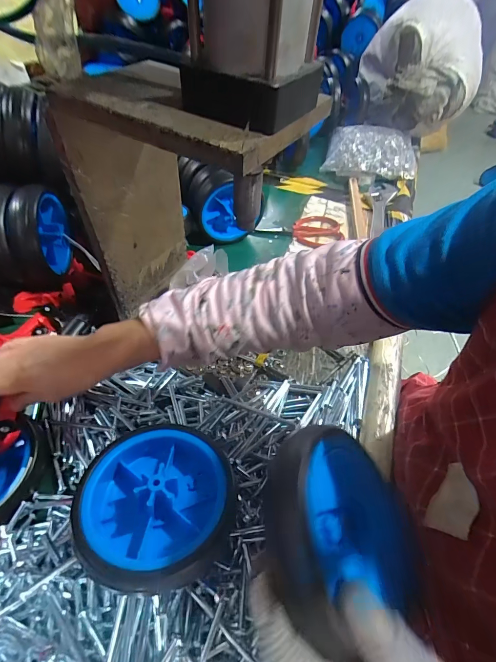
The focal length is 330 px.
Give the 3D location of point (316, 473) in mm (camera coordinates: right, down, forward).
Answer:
(43, 91, 210)

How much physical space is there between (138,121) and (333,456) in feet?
0.873

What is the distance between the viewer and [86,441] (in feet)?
1.236

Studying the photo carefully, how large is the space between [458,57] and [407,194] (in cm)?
36.2

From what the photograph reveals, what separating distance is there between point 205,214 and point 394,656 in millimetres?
599

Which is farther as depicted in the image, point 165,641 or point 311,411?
point 311,411

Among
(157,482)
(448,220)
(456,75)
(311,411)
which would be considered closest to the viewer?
(448,220)

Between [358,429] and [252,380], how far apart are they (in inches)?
5.96

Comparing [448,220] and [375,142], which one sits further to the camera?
[375,142]

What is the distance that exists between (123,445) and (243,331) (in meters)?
0.157

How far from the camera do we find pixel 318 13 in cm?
20.8

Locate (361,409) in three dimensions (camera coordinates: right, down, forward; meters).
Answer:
(0.149, 0.103, 0.432)

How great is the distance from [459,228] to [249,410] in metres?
0.288

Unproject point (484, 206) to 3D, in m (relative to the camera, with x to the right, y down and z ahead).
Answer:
(0.163, -0.086, 0.227)

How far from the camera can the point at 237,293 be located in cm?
32.9

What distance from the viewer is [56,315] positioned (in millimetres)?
485

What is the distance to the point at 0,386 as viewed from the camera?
1.040 feet

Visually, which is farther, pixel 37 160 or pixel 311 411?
pixel 37 160

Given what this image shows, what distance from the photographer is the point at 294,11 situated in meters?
0.183

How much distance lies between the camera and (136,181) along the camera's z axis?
359 mm

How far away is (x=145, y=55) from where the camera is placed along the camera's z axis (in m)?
0.276

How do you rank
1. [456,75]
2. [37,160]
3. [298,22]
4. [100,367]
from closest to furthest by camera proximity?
[298,22] < [100,367] < [37,160] < [456,75]

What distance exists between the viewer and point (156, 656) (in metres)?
0.246
